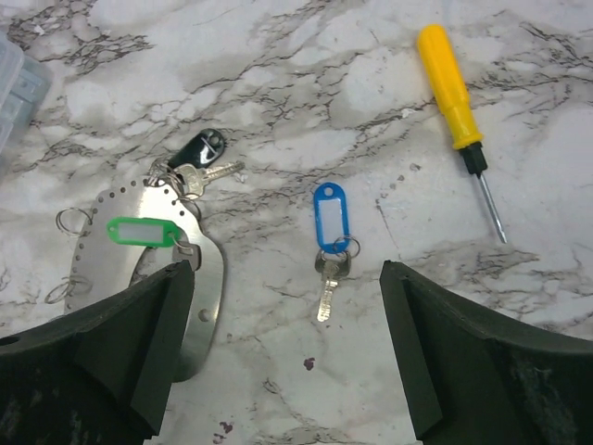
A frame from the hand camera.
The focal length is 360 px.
Estimate the real-world distance between the blue-tagged key at <332, 227> and the green-tagged key at <149, 232>.
0.130 m
Measure longest side of the green-tagged key at <149, 232>.
0.050 m
Can you estimate how long the blue-tagged key at <332, 227> is?
0.049 m
